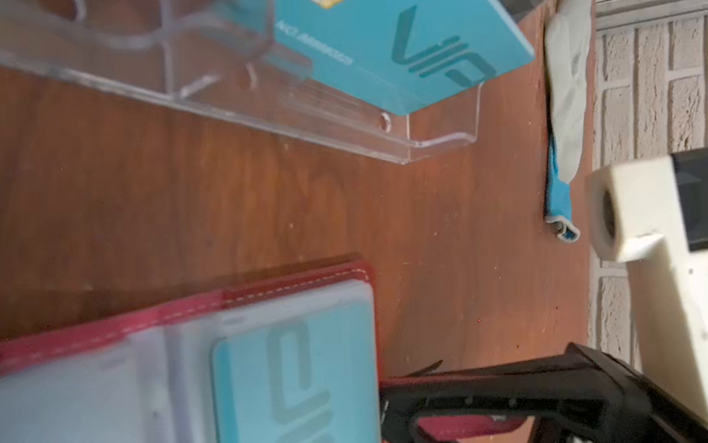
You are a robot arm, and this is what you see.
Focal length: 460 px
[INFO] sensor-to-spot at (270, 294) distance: 13 cm
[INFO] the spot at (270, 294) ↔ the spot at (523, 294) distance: 24 cm
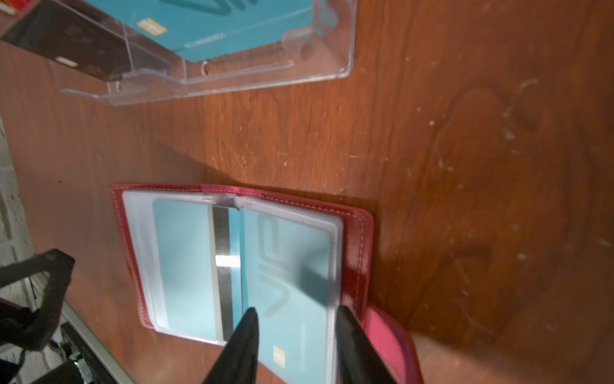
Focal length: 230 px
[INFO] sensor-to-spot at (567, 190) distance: 7 cm
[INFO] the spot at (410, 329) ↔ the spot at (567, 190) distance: 7 cm
